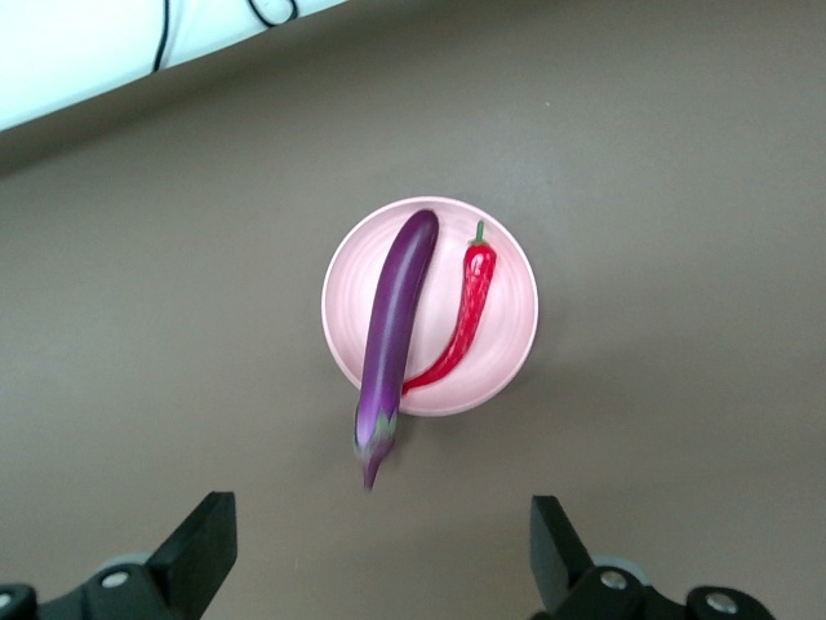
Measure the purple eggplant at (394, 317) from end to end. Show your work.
Actual size ≈ 23.5 cm
Edge pixels: (362, 469), (418, 210)
Size in pixels = √((418 − 362)² + (469 − 210)²) = 265 px
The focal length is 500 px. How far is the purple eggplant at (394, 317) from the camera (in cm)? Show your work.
Distance from the camera = focal length × actual size ÷ size in pixels = 500 × 23.5 ÷ 265 = 44.3 cm
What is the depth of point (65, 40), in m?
0.452
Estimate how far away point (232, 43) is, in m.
0.473
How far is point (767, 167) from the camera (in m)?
0.427
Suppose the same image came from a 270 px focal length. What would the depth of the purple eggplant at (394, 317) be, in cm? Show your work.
Distance from the camera = focal length × actual size ÷ size in pixels = 270 × 23.5 ÷ 265 = 23.9 cm
